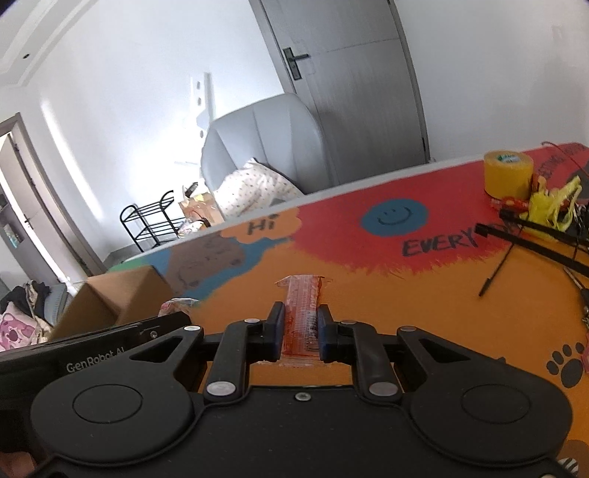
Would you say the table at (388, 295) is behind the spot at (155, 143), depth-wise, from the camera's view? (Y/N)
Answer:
N.
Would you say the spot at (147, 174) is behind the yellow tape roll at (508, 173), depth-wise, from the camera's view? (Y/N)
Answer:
Y.
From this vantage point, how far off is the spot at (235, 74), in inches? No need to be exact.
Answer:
About 63 in.
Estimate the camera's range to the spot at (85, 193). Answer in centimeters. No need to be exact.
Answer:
About 220 cm.
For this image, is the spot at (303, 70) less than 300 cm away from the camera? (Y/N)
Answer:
Y.
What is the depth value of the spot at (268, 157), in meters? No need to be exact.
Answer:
About 1.04 m.
